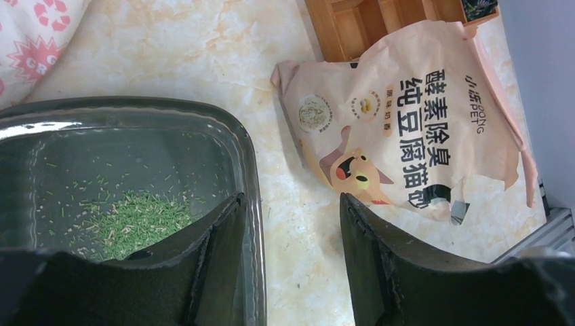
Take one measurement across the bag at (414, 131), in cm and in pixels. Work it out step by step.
True span ≈ 22.6 cm
Endpoints: (308, 163), (508, 104)
Span in pixels = √((508 − 308)² + (163 − 104)²) = 209 px
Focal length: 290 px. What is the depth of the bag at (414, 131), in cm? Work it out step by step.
Distance from the camera = focal length × true span / span in pixels = 290 × 22.6 / 209 = 31.4 cm
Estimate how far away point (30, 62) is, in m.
0.29
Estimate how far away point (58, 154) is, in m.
0.32
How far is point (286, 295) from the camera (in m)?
0.43
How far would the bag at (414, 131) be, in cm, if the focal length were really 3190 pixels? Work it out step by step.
Distance from the camera = focal length × true span / span in pixels = 3190 × 22.6 / 209 = 344.9 cm
